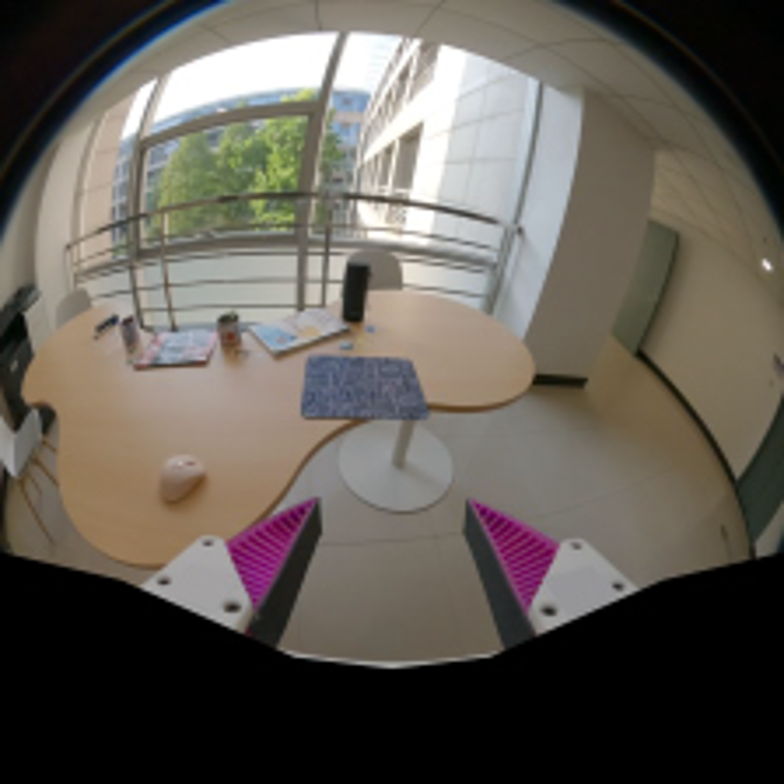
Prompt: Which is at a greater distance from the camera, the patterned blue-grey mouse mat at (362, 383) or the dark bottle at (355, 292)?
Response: That would be the dark bottle.

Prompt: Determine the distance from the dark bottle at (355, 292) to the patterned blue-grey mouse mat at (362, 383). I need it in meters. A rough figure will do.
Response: The distance is about 0.37 m.

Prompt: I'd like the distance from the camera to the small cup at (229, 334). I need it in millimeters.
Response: That's 805 mm.

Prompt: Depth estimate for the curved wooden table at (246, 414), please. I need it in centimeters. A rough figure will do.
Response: It's 64 cm away.

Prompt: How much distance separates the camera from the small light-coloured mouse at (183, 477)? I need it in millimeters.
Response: It's about 446 mm away.

